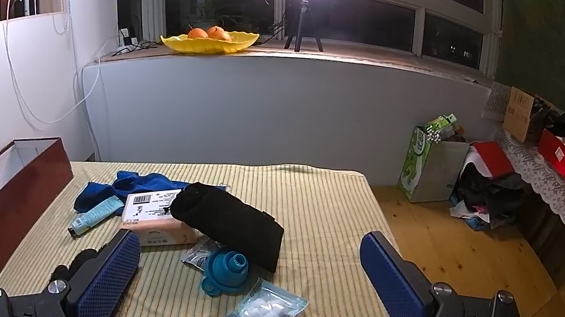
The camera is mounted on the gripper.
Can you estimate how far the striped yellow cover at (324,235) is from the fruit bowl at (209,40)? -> 564 mm or so.
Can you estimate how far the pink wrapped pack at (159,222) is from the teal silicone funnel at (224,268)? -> 112 mm or so.
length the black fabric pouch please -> close to 152 mm
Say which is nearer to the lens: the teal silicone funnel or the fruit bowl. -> The teal silicone funnel is closest.
